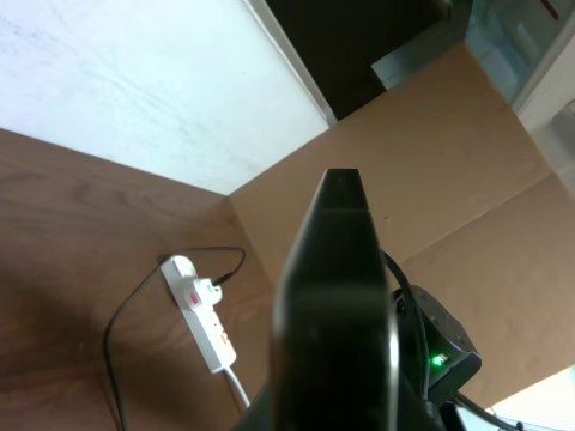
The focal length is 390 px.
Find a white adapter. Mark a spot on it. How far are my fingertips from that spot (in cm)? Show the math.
Where the fingertips would meet: pixel (342, 353), depth ≈ 9.5 cm
White adapter: pixel (195, 293), depth ≈ 63.4 cm
Ahead = object depth − fingertip depth = 63.4 − 9.5 = 53.9 cm
Right of the fingertips ≈ -24.5 cm
Down from the fingertips ≈ 9.3 cm
Total distance = √(ahead² + right² + down²) = √(53.9² + (-24.5)² + 9.3²) = 59.9 cm
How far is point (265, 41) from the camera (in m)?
0.636
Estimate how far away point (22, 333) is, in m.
0.390
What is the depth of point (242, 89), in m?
0.715
